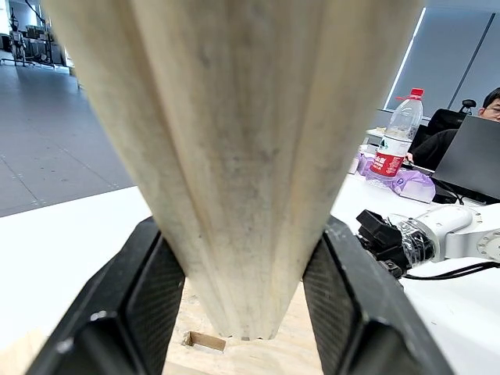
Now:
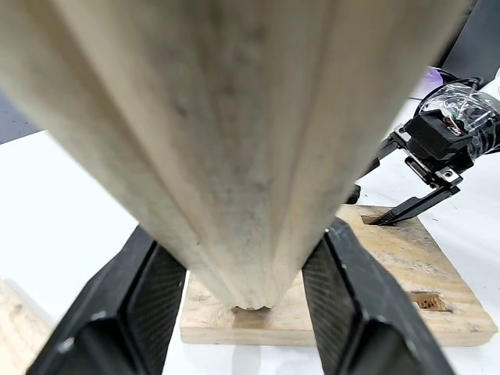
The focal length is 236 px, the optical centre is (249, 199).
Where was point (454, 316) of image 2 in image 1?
out of view
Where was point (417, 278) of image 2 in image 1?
out of view
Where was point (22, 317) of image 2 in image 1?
out of view
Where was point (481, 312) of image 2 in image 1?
out of view
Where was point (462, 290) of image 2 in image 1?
out of view
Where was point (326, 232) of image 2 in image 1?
on the gripper
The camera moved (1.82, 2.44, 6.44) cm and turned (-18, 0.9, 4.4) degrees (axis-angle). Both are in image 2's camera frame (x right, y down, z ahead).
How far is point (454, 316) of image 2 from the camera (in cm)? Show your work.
Match in image 1: out of view, so can't triangulate
Depth by eye ≈ 16.2 cm
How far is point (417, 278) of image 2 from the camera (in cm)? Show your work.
Match in image 1: out of view, so can't triangulate
Depth by eye ≈ 19.0 cm
